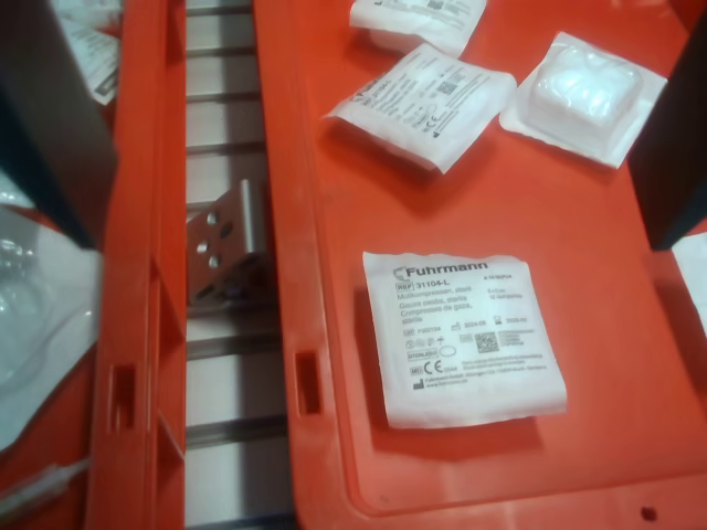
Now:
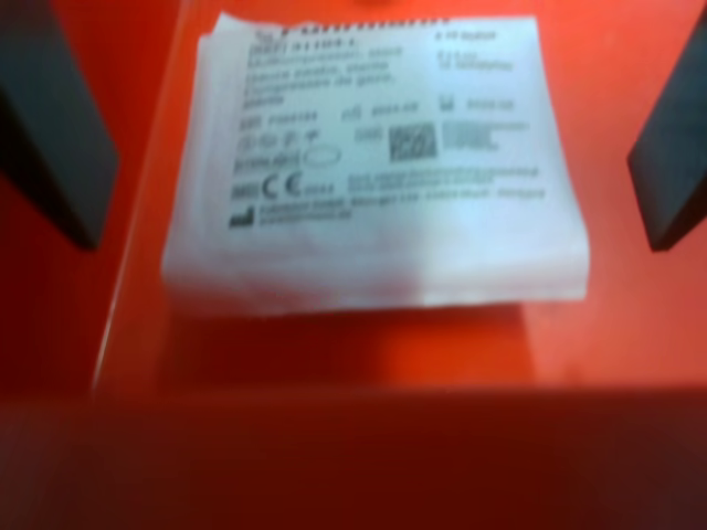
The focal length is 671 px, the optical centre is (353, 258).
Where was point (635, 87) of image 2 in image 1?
[568, 272]
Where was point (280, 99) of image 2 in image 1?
[420, 319]
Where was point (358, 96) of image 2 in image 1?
[456, 317]
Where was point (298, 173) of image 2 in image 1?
[439, 361]
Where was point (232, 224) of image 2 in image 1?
[414, 388]
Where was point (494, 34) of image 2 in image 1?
[510, 276]
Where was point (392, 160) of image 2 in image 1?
[479, 352]
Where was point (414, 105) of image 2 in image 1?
[484, 322]
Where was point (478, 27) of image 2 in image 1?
[503, 271]
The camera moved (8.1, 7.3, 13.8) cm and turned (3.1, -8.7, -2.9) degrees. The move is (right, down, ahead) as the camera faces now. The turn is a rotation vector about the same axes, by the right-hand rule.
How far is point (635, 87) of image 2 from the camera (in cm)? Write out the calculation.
Same point in image 1: (568, 272)
Lens distortion: small
With the camera's turn undone = (568, 272) rotated by (-3.1, 8.7, 2.9) degrees = (686, 325)
Disparity in y = 325 - 87 = 238 px
Pixels from centre = 325 - 258 = 67 px
Depth = (focal length · move down - pixels from centre · move ahead) / disparity = (671 · 7.3 - 67 · 13.8) / 238 = (4898.3 - 924.6) / 238 = 3973.7 / 238 = 16.7 cm
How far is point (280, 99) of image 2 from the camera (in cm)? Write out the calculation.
Same point in image 1: (420, 319)
Lens distortion: small
With the camera's turn undone = (420, 319) rotated by (-3.1, 8.7, 2.9) degrees = (522, 364)
Disparity in y = 364 - 99 = 265 px
Pixels from centre = 364 - 258 = 106 px
Depth = (focal length · move down - pixels from centre · move ahead) / disparity = (671 · 7.3 - 106 · 13.8) / 265 = (4898.3 - 1462.8) / 265 = 3435.5 / 265 = 13.0 cm
